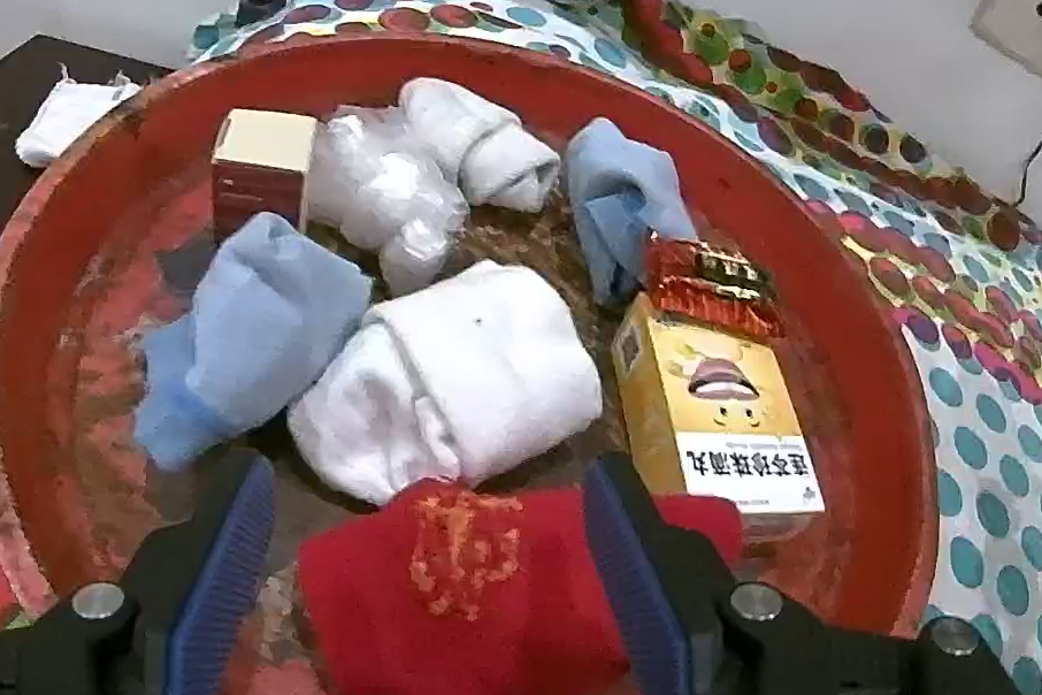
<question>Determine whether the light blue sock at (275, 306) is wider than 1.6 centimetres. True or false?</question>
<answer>true</answer>
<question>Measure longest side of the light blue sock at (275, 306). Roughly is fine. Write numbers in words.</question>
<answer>seven centimetres</answer>
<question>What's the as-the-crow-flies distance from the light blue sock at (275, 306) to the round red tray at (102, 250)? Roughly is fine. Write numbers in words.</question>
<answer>eleven centimetres</answer>
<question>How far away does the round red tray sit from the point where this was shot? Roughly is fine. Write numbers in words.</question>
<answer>twenty-four centimetres</answer>
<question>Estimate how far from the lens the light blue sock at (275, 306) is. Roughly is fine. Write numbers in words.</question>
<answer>seventeen centimetres</answer>
